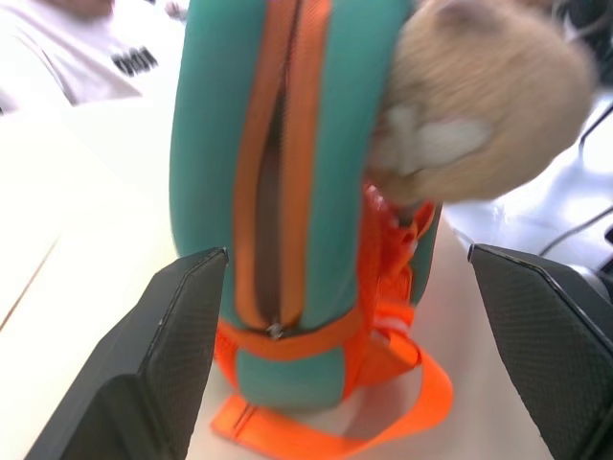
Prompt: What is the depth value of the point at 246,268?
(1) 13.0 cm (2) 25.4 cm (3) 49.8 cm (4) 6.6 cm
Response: (1)

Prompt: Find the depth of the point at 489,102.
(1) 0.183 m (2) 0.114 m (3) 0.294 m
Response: (2)

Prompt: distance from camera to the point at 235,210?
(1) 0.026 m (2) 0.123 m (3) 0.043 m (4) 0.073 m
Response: (2)

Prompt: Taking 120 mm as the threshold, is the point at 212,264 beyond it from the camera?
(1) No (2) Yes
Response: (1)

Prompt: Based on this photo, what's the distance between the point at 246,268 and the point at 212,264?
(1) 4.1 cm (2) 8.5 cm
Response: (1)

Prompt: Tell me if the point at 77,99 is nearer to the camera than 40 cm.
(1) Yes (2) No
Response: (2)

